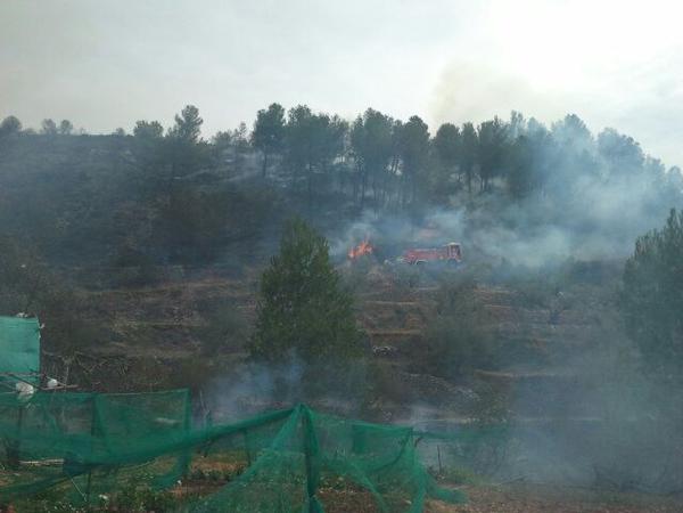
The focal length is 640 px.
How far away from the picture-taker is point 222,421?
65.0 ft

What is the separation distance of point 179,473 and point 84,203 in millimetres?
50074

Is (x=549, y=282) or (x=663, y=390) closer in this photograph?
(x=663, y=390)

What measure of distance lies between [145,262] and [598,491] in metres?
35.7

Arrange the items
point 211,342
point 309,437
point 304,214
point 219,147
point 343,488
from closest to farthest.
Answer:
point 309,437, point 343,488, point 211,342, point 304,214, point 219,147

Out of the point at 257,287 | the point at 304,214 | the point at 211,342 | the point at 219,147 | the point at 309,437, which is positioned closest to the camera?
the point at 309,437

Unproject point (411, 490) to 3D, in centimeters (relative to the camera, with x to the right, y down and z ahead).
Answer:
(98, 328, 903)

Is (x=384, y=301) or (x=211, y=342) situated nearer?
(x=211, y=342)

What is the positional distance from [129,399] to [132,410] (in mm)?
414

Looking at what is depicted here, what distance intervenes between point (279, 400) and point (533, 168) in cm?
4338

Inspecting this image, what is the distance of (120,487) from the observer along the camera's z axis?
818 cm

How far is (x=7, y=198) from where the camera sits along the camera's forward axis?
53125mm

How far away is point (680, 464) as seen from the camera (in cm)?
1562

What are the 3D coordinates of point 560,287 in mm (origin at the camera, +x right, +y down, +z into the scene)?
(13557, 1937, 39812)

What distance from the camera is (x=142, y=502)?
7.68m

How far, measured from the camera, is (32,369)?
15.0 metres

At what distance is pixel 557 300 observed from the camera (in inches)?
1459

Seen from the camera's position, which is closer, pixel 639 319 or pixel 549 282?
pixel 639 319

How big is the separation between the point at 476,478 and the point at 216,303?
25910 millimetres

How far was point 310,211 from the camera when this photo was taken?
54.2 m

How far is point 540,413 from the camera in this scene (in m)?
25.8

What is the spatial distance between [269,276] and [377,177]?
37025mm

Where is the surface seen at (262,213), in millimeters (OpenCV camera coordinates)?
(-6405, -3456, 52094)
